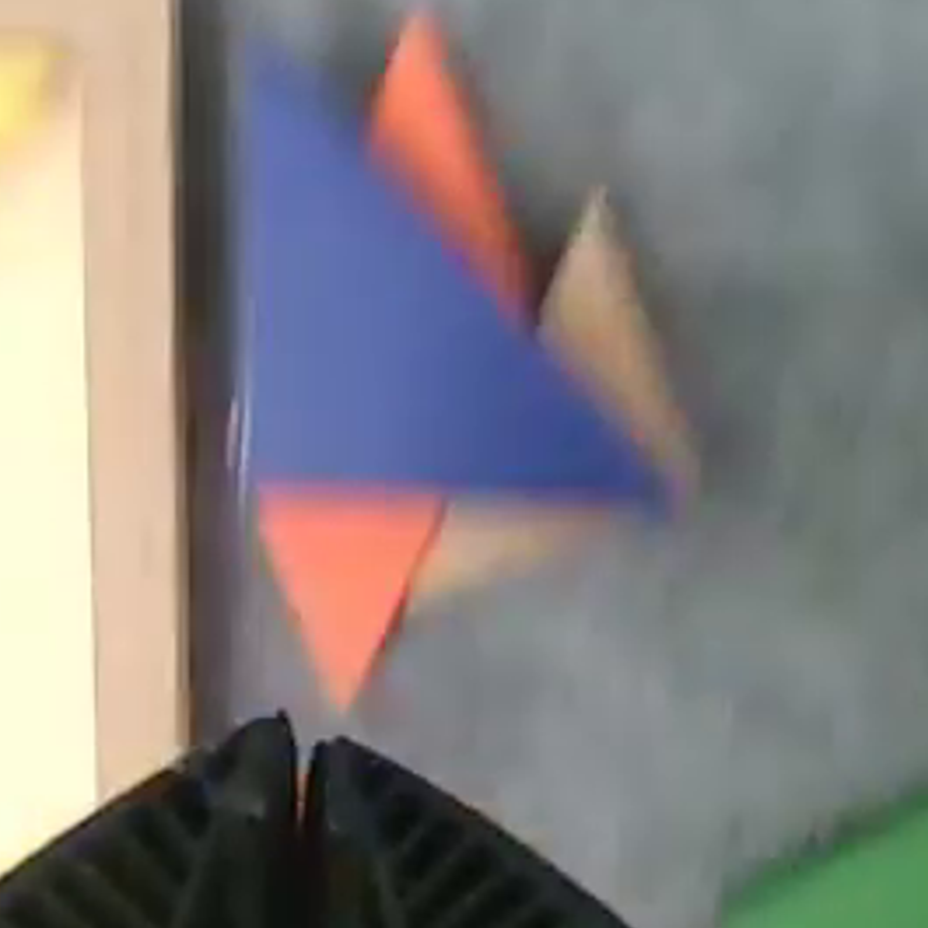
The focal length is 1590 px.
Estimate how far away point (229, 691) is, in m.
0.187
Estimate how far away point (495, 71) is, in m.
0.173
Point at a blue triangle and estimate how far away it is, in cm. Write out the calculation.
Pixel: (390, 372)
Edge pixels: (247, 458), (466, 267)
Apparent size = √((466 - 247)² + (458 - 267)²) = 291 px
Physical size ≈ 3.1 cm
Depth = focal length × physical size / apparent size = 1590 × 3.1 / 291 = 16.9 cm
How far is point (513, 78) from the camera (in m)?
0.173
